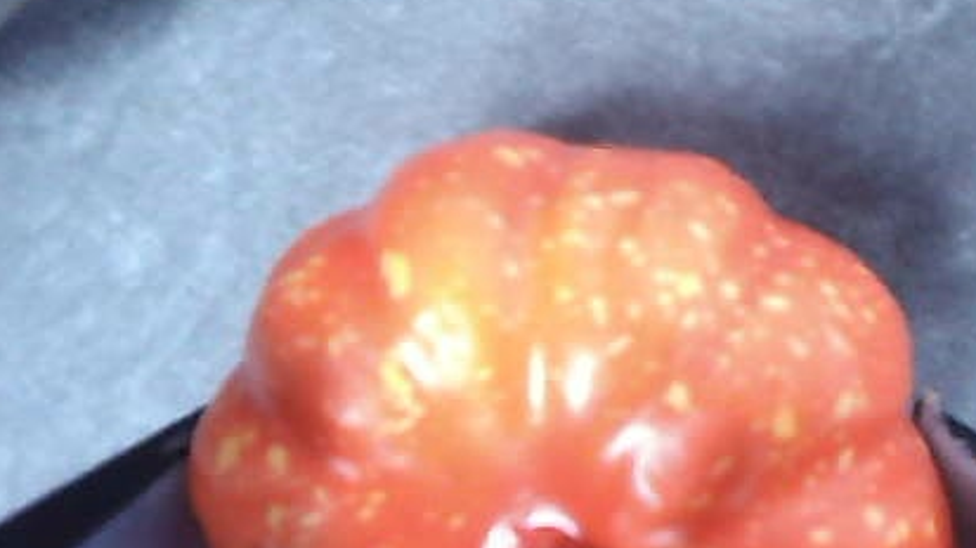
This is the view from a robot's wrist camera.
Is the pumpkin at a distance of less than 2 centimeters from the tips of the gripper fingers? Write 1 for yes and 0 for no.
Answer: 0
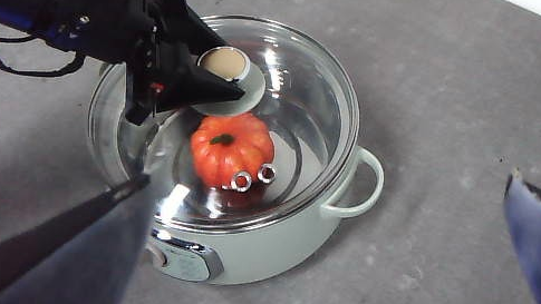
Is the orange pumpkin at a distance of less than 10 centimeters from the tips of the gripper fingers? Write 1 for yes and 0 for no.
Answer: 0
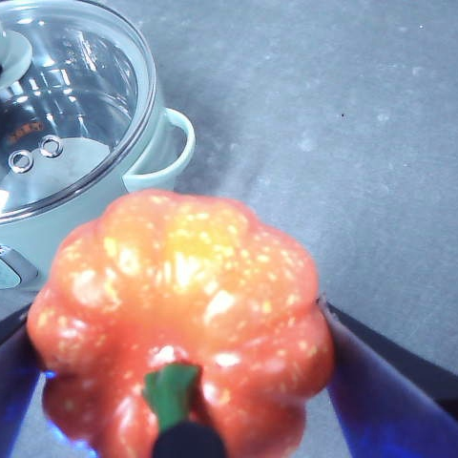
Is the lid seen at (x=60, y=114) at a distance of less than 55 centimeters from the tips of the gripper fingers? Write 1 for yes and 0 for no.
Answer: 1
